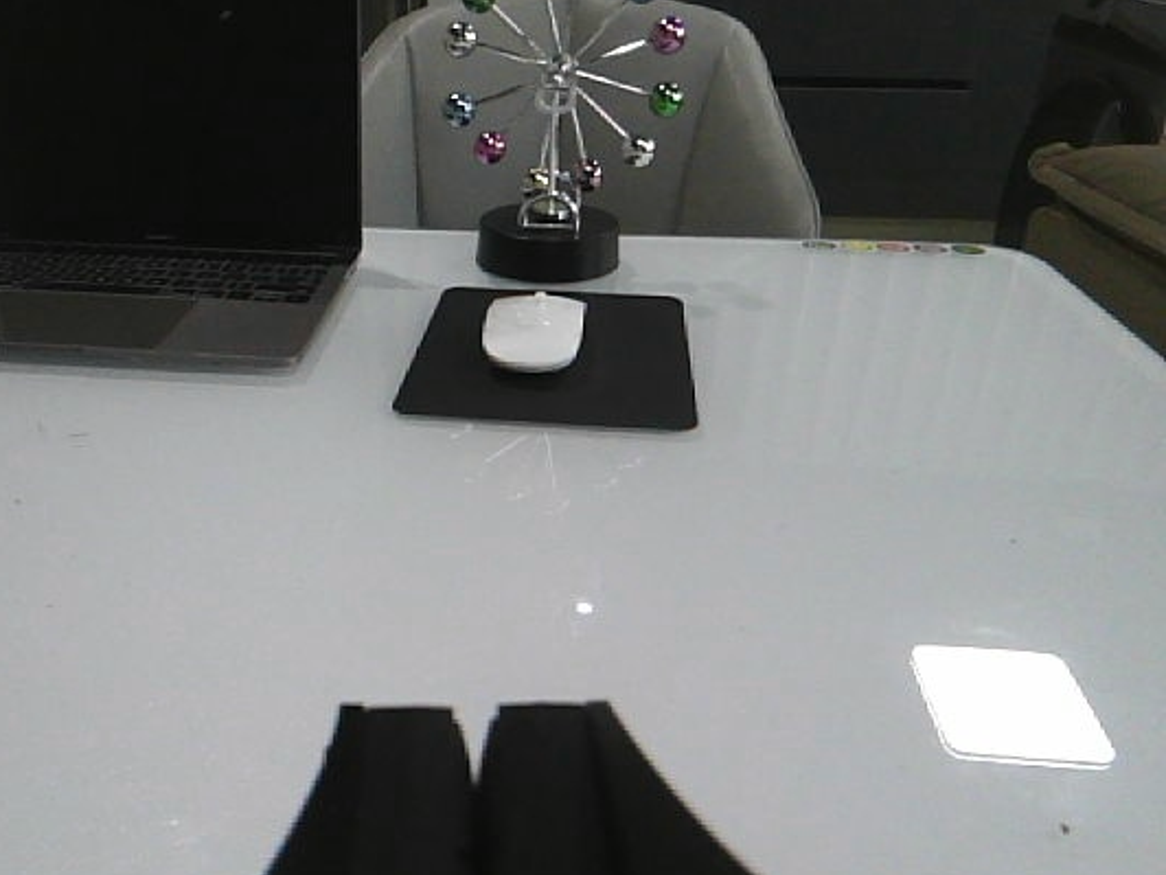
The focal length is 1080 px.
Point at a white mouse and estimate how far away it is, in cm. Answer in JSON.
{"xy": [531, 327], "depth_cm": 63.1}
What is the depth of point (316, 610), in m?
0.426
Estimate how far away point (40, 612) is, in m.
0.424
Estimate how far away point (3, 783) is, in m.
0.345
